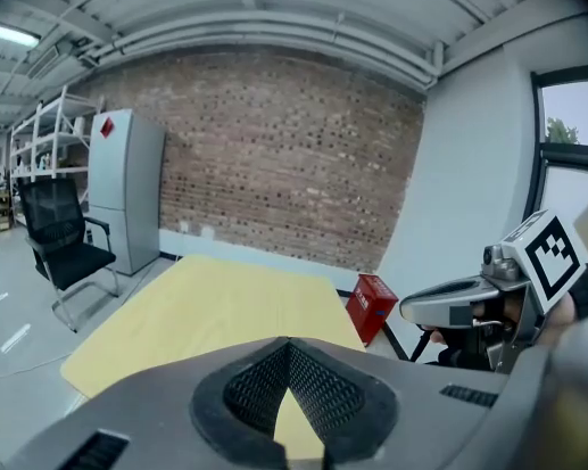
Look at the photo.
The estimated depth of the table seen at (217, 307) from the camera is 1.2 feet.
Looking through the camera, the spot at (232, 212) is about 5.5 feet away.
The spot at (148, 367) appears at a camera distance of 0.6 feet.
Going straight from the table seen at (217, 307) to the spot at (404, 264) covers 5.6 feet.
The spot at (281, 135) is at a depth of 5.0 feet.
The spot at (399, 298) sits 4.7 feet from the camera.
